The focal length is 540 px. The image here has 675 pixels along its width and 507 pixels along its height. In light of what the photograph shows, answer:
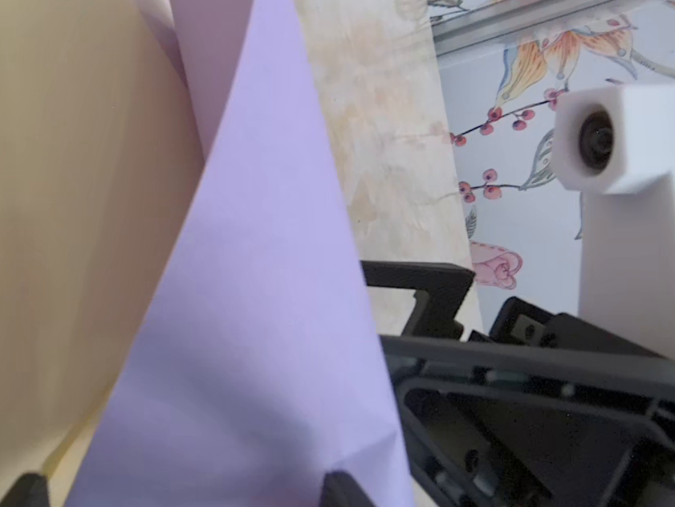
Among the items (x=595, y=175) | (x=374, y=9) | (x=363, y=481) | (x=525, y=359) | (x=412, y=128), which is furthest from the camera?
(x=412, y=128)

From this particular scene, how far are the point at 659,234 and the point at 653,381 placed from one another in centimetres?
6.8

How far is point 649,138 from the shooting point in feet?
0.595

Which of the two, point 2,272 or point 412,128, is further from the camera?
point 412,128

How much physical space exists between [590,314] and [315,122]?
149 mm

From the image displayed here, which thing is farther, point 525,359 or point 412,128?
point 412,128

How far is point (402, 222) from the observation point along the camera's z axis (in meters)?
0.409

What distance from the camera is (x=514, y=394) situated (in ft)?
0.451

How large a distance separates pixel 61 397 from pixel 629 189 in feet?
0.564

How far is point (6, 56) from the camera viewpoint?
11.3 centimetres

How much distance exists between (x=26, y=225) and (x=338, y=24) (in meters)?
0.273

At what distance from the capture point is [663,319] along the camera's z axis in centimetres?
19.0

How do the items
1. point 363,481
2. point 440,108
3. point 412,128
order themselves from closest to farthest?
1. point 363,481
2. point 412,128
3. point 440,108

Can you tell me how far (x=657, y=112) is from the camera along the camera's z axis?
18.2cm

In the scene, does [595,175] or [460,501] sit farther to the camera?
[595,175]

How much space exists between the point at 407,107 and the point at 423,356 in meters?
0.360

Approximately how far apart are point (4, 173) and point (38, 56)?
3.3 cm

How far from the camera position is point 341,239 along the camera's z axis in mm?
101

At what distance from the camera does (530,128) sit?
67.6 centimetres

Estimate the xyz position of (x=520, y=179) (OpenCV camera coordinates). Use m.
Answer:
(0.193, -0.082, 0.682)

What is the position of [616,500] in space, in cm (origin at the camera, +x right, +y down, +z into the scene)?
(5.4, 4.7, 13.6)

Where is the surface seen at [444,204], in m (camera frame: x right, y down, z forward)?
(0.089, -0.044, 0.535)

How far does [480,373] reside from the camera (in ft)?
0.457
